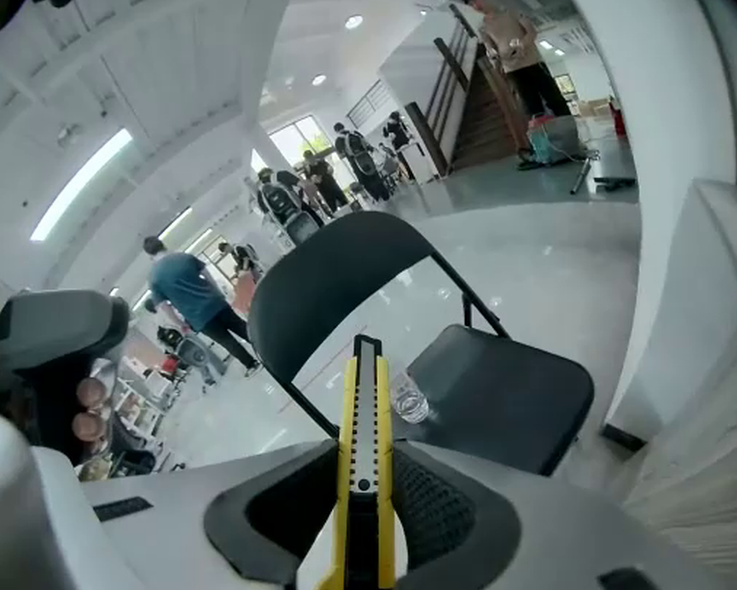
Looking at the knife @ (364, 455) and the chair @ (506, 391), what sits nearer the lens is the knife.
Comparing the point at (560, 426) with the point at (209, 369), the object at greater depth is the point at (209, 369).
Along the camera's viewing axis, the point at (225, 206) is 3.4 meters out.
